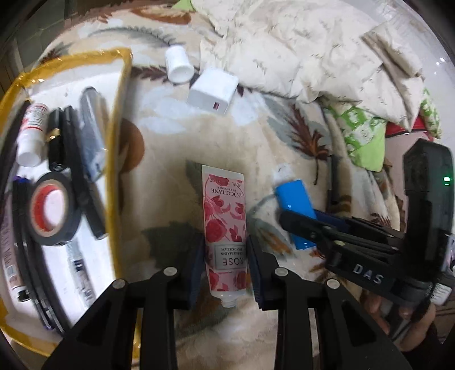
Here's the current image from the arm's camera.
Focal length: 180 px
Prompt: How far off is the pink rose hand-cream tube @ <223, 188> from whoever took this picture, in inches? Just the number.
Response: 5.2

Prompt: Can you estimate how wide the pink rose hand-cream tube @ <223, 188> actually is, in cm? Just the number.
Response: 2.9

